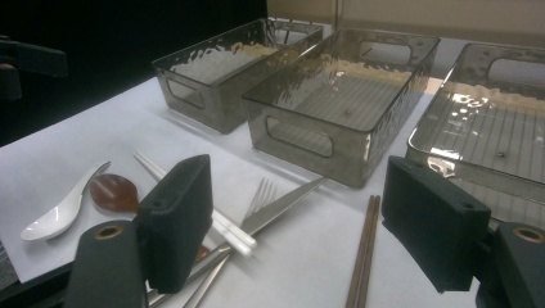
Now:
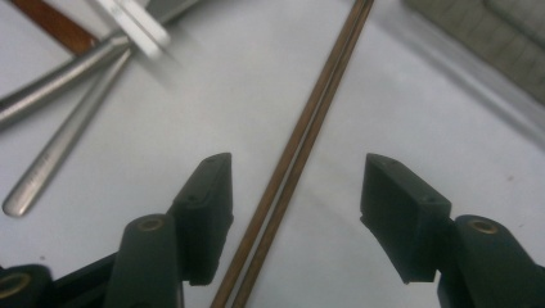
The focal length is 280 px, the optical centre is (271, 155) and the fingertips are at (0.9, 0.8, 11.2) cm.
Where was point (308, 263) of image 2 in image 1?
out of view
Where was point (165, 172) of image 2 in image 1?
out of view
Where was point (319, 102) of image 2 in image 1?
[360, 276]
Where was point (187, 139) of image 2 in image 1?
out of view
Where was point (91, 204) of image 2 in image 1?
out of view
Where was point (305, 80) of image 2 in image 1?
[346, 262]
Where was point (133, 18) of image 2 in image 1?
[234, 234]
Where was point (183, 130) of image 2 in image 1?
[264, 307]
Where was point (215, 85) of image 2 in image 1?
[285, 272]
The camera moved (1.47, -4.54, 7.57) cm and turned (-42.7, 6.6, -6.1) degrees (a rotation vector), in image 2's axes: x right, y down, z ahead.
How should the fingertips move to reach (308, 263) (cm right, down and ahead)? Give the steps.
Match in image 1: out of view, so can't triangulate
Estimated depth ≈ 15.3 cm
Right of the camera = (x − centre x) × depth / focal length = (308 − 271) × 15.3 / 280 = 2.0 cm
Down from the camera = (y − centre y) × depth / focal length = (263 − 155) × 15.3 / 280 = 5.9 cm
From the fingertips = (right, down, depth) − fingertips = (2.0, 5.9, 15.3) − (0.9, 0.8, 11.2) = (1.1, 5.1, 4.1) cm
Would closing now pinch that exact spot? no
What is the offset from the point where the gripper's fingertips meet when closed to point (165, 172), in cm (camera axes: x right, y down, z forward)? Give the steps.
Match in image 1: out of view, so can't triangulate
Estimated depth ≈ 15.6 cm
Right of the camera = (x − centre x) × depth / focal length = (165 − 271) × 15.6 / 280 = -5.9 cm
Down from the camera = (y − centre y) × depth / focal length = (172 − 155) × 15.6 / 280 = 0.9 cm
From the fingertips = (right, down, depth) − fingertips = (-5.9, 0.9, 15.6) − (0.9, 0.8, 11.2) = (-6.8, 0.1, 4.4) cm
Would closing now pinch that exact spot? no
